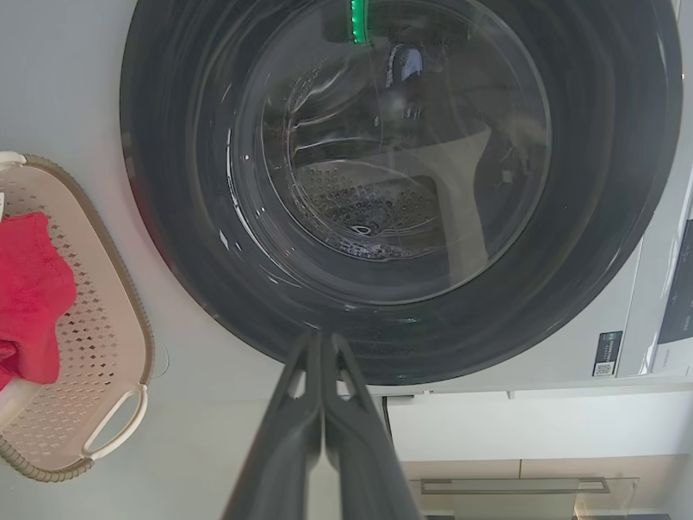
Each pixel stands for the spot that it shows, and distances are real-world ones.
Pixel (108, 249) and pixel (295, 0): distance? 272 millimeters
Depth reading at pixel (529, 366)? 457 millimeters
Which of the two, pixel (0, 156) or pixel (108, 249), is further from the camera? Pixel (108, 249)
Distance of pixel (295, 0) from the lens? 315 millimeters
